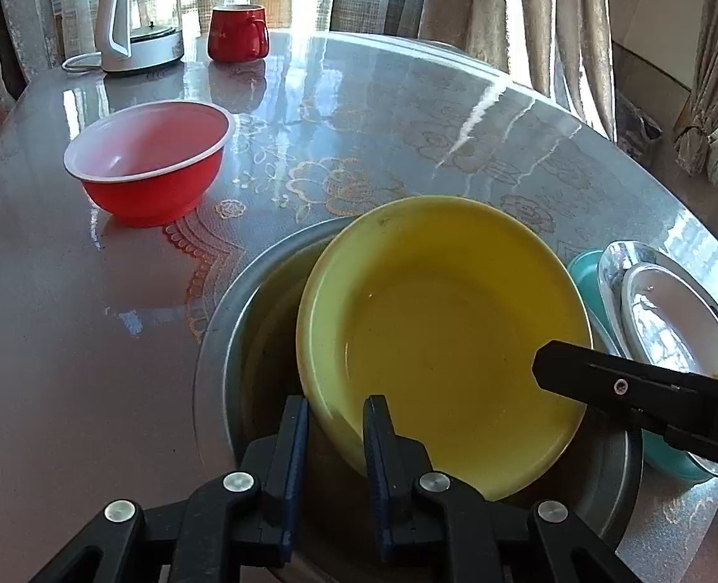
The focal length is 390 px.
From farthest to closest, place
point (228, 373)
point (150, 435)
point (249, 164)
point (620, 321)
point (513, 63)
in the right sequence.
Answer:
point (513, 63) > point (249, 164) > point (620, 321) > point (150, 435) > point (228, 373)

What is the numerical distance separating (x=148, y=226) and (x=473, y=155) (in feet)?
1.050

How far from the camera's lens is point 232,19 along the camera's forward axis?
0.432 metres

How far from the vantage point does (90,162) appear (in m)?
0.213

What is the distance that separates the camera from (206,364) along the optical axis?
0.116 m

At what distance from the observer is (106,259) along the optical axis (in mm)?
204

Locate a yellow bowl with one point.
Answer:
[451, 330]

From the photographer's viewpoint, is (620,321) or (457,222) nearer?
(457,222)

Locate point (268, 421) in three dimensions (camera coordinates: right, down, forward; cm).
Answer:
(-3.1, 4.6, 12.9)

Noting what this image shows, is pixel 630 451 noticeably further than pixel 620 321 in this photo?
No

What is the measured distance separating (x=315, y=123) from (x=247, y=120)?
6.9 centimetres

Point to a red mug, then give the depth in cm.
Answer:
(238, 32), 44.6 cm

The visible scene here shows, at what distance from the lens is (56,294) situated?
0.180m

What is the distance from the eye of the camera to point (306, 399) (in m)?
0.112

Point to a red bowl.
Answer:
(149, 173)

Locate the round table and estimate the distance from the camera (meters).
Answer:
(39, 368), 0.148 meters

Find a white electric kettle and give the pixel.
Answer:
[133, 23]

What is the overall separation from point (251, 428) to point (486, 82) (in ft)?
2.477

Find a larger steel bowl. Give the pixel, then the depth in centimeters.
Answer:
(235, 330), 12.7 centimeters

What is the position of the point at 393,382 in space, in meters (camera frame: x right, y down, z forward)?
(0.014, 0.037, 0.155)

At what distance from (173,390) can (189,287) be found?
0.065 meters

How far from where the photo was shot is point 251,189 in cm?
27.3

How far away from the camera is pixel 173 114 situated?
247 mm
